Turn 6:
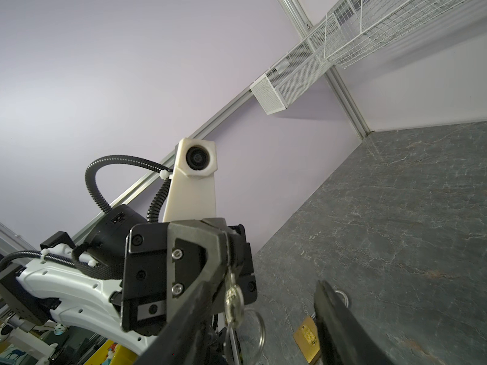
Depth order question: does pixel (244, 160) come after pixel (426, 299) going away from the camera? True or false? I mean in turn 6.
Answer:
True.
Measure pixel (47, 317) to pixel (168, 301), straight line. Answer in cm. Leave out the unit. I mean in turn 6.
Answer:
32.8
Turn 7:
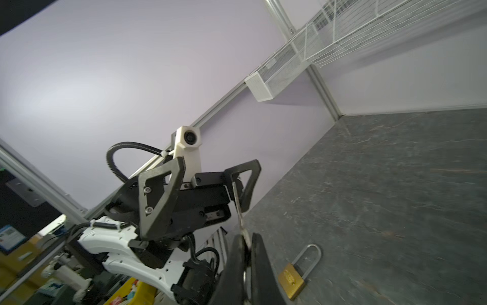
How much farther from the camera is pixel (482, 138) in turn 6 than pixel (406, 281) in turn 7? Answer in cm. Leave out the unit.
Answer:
10.6
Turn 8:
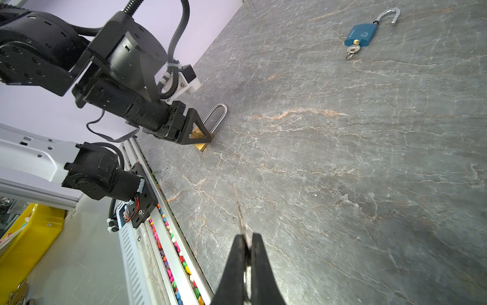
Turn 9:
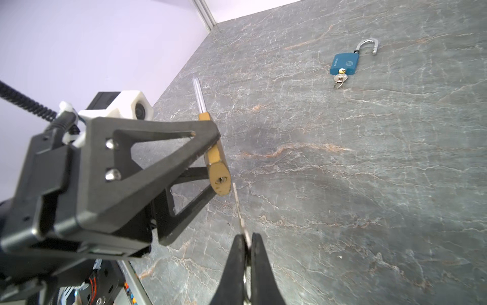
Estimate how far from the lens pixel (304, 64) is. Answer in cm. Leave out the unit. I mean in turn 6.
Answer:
53.7
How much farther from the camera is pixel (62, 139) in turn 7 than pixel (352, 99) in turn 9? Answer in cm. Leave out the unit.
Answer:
30.9
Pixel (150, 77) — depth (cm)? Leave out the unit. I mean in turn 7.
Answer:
62.0
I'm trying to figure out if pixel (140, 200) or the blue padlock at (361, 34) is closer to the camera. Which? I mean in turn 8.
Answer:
blue padlock at (361, 34)
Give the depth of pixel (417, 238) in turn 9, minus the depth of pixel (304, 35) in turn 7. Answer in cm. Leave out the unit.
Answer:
-47.2
